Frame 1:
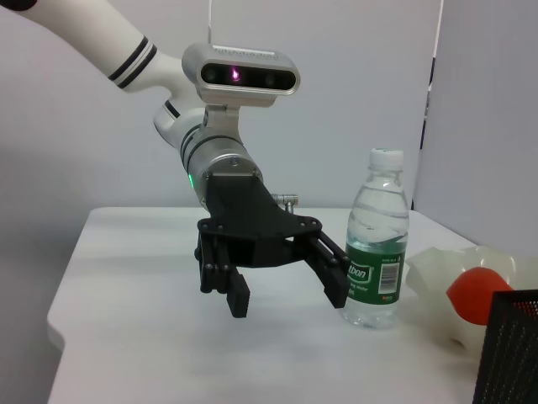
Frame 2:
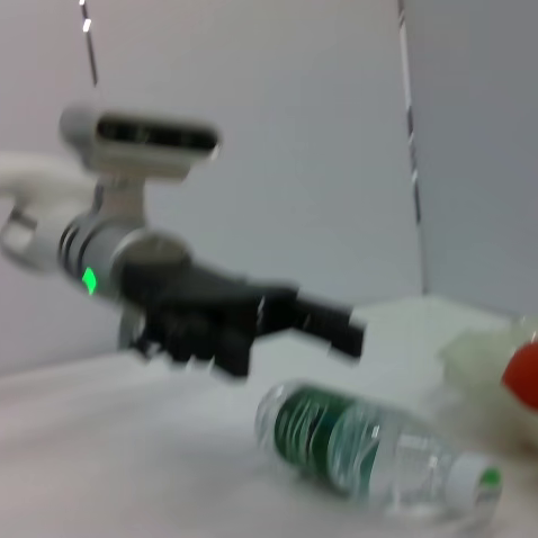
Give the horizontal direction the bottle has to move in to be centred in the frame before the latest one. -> left
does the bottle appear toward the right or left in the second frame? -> right
